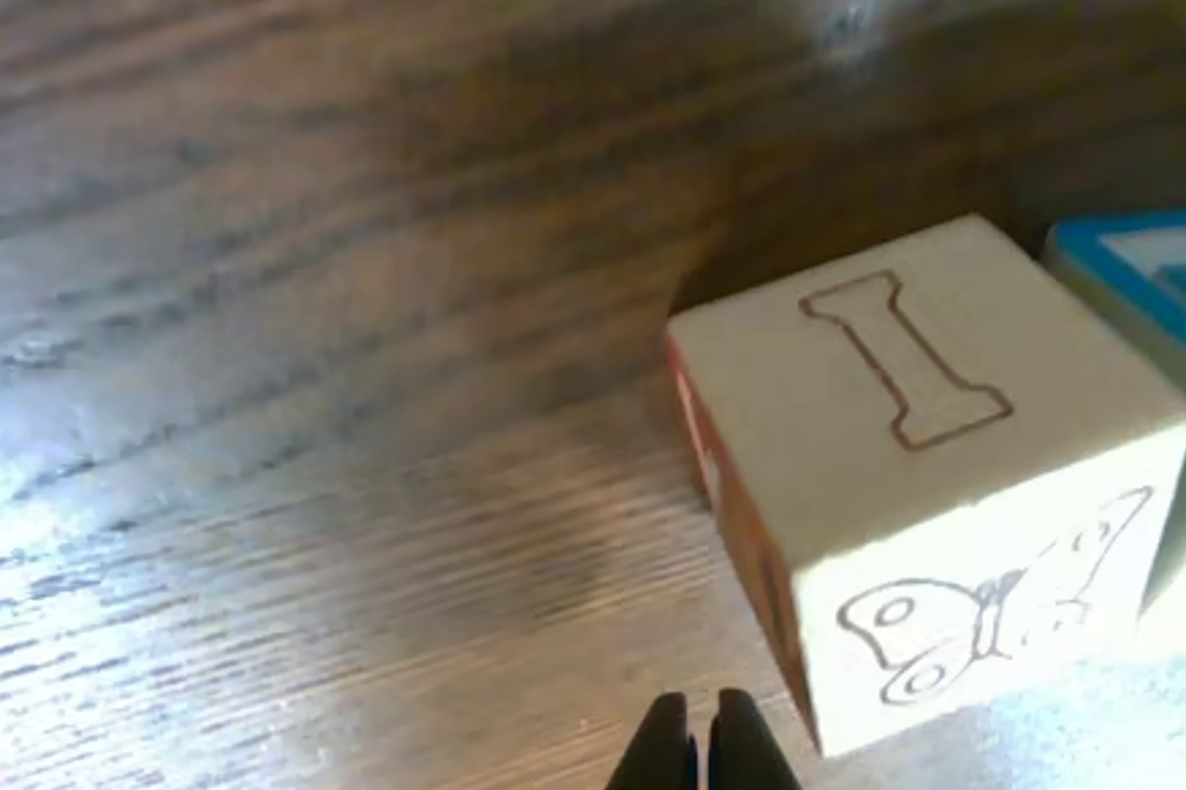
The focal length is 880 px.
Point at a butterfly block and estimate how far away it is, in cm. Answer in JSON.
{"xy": [940, 435], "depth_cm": 6.2}
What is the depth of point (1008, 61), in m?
0.07
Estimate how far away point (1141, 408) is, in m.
0.06
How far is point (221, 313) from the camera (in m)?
0.07
